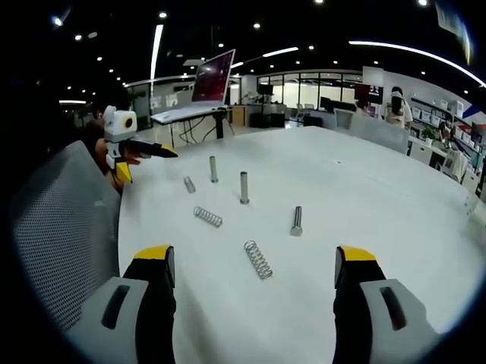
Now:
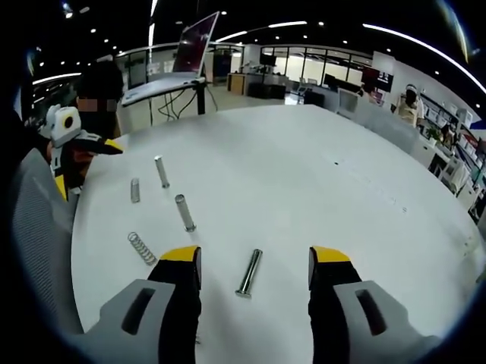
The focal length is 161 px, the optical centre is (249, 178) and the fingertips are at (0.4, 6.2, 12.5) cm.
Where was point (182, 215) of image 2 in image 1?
[241, 188]
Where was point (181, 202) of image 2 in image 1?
[243, 176]
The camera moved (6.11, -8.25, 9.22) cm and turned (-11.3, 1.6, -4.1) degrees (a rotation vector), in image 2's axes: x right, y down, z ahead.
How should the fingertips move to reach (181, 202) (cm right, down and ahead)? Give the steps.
In image 1: (243, 176)
Lens distortion: too large to triangulate
Depth ≈ 16.2 cm
Right of the camera ≈ -7.4 cm
Down from the camera ≈ 2.6 cm
Offset = (right, down, depth) − fingertips = (-7.4, 2.6, 16.2) − (0.4, 6.2, 12.5) = (-7.8, -3.6, 3.7) cm
Would closing now pinch that exact spot? no
